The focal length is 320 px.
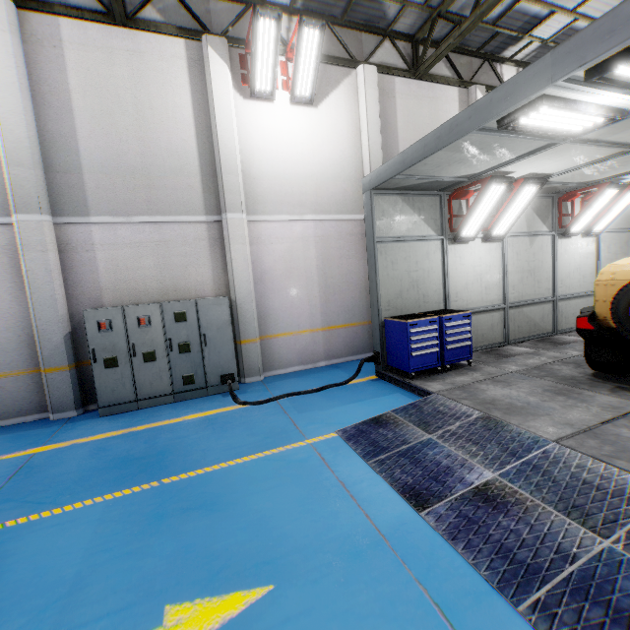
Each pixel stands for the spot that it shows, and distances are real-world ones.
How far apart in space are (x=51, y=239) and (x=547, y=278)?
12.3m

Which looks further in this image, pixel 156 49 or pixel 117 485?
pixel 156 49

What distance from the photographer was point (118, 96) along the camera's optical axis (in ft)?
22.0

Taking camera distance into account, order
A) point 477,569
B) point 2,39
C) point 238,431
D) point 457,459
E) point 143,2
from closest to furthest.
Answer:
point 477,569, point 457,459, point 238,431, point 2,39, point 143,2

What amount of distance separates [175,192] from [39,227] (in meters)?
2.67

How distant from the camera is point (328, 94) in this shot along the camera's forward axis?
835 cm

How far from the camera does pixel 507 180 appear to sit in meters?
6.56

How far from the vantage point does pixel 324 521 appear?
122 inches

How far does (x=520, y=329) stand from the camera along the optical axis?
877 cm

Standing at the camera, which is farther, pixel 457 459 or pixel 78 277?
pixel 78 277

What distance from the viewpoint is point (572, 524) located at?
2693 mm

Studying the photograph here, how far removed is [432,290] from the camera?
7.59 metres

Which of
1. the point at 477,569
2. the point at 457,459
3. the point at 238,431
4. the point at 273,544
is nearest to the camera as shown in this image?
the point at 477,569

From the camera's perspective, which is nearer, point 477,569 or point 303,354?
point 477,569

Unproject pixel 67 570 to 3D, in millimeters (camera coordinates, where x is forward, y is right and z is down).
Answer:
(2797, -2198, 2268)

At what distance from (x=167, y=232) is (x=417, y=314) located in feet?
19.5

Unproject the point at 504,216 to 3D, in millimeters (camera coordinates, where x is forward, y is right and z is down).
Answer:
(7406, 4455, -2326)

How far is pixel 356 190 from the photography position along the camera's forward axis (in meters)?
8.84

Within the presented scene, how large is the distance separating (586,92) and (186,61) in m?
7.64

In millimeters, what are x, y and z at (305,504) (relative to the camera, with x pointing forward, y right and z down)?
(3367, -100, 2026)

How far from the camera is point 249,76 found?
7613mm

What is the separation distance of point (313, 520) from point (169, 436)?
3.22m

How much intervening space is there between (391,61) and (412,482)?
10.7 meters
